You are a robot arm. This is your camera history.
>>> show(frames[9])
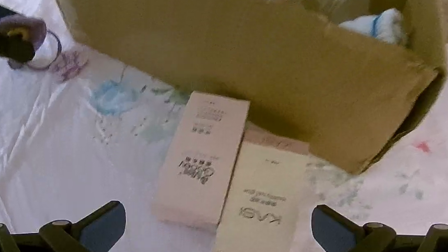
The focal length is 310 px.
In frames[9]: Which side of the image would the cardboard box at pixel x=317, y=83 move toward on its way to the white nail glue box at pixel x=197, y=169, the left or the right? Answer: left
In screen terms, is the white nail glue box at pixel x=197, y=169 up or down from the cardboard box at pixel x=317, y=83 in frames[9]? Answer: down
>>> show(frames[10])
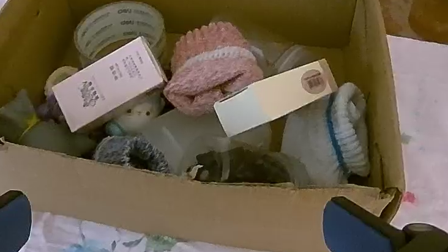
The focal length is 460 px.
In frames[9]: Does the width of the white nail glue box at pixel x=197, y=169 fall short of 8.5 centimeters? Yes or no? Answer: yes
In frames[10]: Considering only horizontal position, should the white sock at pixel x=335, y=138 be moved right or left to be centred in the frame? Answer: left
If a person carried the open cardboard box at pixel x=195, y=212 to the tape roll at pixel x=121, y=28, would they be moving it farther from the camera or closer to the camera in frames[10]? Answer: farther
